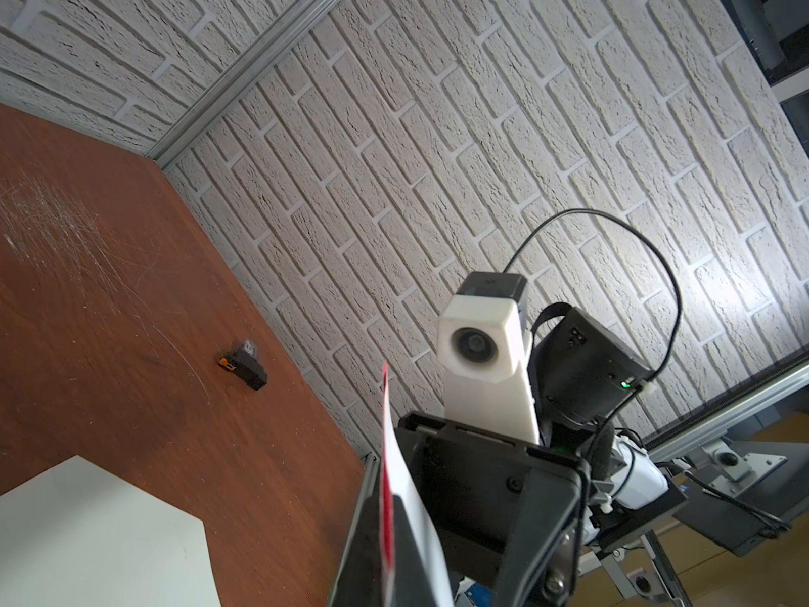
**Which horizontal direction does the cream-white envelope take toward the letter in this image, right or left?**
right

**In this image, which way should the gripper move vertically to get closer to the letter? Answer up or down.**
up

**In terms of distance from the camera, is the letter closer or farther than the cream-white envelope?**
closer

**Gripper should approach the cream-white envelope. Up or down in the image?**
down

